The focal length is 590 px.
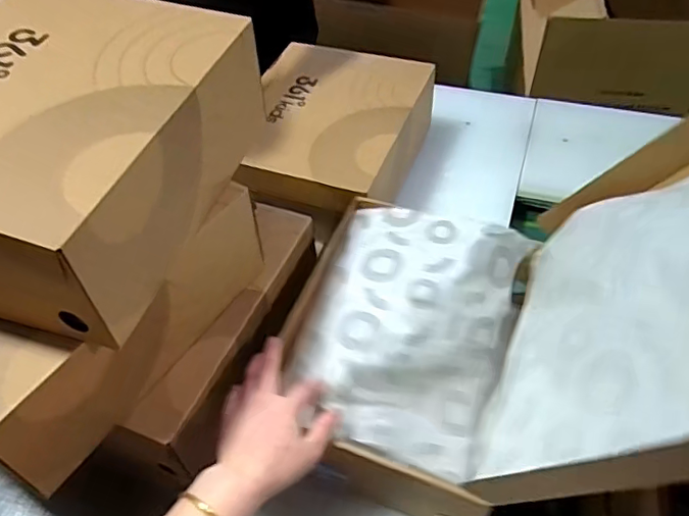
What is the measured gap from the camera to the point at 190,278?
0.548m

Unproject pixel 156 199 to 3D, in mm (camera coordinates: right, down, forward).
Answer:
(-148, -46, 458)

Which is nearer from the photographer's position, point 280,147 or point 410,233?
point 410,233

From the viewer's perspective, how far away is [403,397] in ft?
2.087

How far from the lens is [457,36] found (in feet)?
5.344

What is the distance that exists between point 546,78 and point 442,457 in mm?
1321

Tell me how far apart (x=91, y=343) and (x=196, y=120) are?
20.4 cm

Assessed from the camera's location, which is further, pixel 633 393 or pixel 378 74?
pixel 378 74

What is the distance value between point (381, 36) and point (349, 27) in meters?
0.099

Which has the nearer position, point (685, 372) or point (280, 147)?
point (685, 372)

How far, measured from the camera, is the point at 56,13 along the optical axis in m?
0.543

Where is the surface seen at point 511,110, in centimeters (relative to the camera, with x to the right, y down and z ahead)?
(28.9, -25.5, 102.3)

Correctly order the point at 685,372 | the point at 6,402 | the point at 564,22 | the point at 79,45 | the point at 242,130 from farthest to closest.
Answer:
the point at 564,22 → the point at 242,130 → the point at 79,45 → the point at 6,402 → the point at 685,372

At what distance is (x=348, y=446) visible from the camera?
0.532 metres

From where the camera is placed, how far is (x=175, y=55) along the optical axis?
51.2 centimetres

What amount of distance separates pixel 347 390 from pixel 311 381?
1.45 inches

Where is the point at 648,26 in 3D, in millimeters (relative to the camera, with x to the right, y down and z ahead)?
(766, -585, 1503)

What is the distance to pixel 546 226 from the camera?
25.67 inches

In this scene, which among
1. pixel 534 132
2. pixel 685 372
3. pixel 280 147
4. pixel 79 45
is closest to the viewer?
pixel 685 372

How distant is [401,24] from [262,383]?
4.580 feet

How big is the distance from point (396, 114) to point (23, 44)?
48.6 centimetres

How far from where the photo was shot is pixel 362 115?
0.843m

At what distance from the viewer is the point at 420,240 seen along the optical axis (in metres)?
0.672
